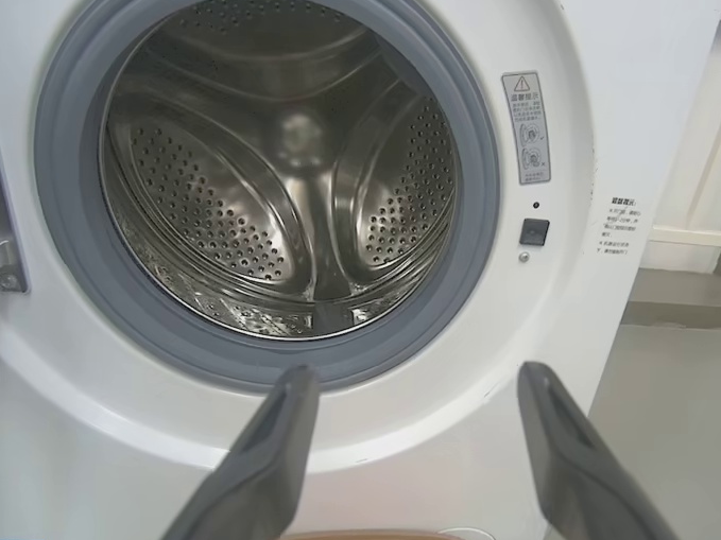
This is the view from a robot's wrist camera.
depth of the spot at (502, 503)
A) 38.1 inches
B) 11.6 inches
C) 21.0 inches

C) 21.0 inches

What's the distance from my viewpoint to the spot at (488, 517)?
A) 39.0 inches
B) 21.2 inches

B) 21.2 inches

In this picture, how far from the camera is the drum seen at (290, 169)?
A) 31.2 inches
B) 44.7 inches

A) 31.2 inches

